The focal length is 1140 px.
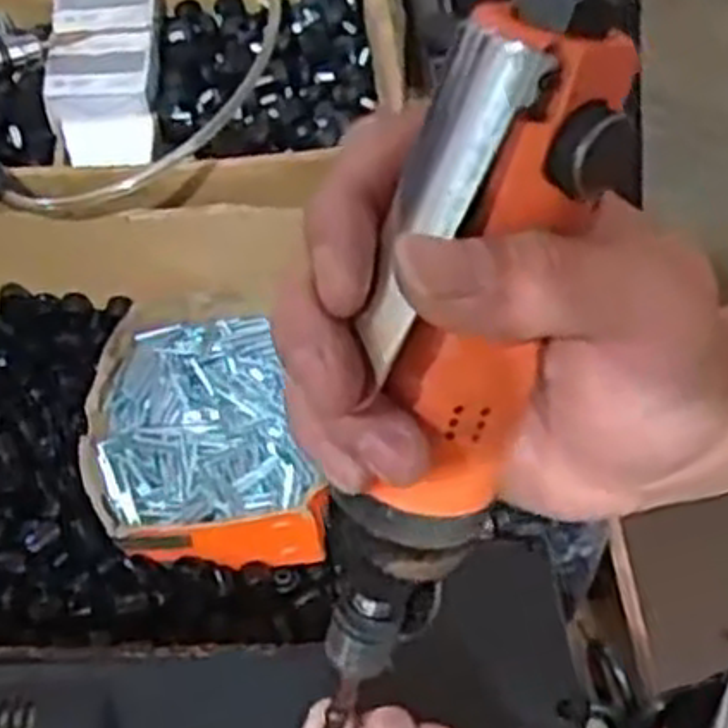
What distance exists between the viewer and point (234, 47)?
3.323ft

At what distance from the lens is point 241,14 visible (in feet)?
3.45

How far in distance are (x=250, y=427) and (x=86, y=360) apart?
12.6cm

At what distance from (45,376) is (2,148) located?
0.23 meters

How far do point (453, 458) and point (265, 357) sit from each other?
570mm

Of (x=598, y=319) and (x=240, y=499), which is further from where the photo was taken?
(x=240, y=499)

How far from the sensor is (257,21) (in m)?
1.05

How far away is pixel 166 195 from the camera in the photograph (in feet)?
2.67

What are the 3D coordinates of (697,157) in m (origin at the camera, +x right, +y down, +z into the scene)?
(0.650, -0.408, 2.287)

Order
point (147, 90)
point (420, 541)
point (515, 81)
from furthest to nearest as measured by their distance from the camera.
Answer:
point (147, 90) > point (420, 541) > point (515, 81)

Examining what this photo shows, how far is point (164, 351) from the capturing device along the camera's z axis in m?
0.82

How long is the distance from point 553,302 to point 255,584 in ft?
1.78

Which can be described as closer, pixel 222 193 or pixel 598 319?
pixel 598 319

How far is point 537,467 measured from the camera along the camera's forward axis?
0.29 meters

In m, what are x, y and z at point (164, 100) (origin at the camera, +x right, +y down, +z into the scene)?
(-0.178, -0.235, 0.994)

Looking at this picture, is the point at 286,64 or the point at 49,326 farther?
the point at 286,64

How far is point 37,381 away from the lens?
2.600 feet

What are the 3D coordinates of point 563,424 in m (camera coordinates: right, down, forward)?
(0.046, 0.014, 0.272)

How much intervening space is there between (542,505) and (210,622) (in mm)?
443

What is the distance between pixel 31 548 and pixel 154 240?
22.1cm

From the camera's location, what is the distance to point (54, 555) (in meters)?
0.72

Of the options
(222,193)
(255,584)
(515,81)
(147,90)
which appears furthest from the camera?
(147,90)

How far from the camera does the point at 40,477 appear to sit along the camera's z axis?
2.476ft
